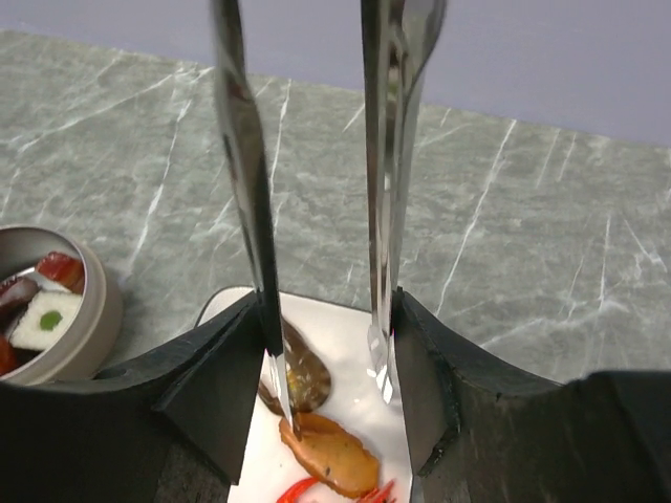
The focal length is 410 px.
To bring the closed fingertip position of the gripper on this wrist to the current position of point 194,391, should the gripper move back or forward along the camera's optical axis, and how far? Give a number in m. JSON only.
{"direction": "back", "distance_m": 0.070}

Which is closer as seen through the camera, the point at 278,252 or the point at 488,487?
the point at 488,487

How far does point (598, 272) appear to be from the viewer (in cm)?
34.3

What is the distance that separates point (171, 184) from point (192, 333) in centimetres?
29.9

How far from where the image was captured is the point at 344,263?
1.101 ft

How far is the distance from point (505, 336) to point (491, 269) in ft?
0.187

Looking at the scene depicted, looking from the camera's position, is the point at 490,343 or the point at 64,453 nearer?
the point at 64,453

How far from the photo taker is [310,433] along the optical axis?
9.85 inches

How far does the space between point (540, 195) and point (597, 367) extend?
15.8 cm

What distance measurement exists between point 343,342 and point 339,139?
0.683ft

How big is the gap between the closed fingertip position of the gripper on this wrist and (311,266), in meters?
0.184

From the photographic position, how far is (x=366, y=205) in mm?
373

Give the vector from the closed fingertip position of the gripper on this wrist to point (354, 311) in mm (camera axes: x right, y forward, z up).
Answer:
(13, 136, -25)

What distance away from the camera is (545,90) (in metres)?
0.402

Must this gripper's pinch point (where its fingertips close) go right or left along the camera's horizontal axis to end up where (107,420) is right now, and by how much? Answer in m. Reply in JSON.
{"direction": "left", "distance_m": 0.024}

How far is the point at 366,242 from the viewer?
347mm

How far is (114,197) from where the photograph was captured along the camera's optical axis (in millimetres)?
356

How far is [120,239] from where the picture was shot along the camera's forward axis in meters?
0.336

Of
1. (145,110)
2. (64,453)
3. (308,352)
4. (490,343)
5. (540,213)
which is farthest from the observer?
(145,110)

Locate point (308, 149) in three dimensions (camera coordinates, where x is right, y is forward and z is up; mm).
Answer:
(-33, 394, 96)

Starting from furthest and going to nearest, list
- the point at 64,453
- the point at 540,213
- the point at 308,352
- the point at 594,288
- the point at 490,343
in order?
the point at 540,213, the point at 594,288, the point at 490,343, the point at 308,352, the point at 64,453

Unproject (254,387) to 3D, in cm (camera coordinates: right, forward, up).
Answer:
(-2.8, 12.8, -4.3)

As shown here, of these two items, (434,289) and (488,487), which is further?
(434,289)

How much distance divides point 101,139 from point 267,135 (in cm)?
15.7

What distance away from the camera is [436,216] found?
0.363m

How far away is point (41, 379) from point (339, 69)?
0.367m

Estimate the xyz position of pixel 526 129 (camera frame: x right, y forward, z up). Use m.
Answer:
(0.190, 0.423, 0.124)
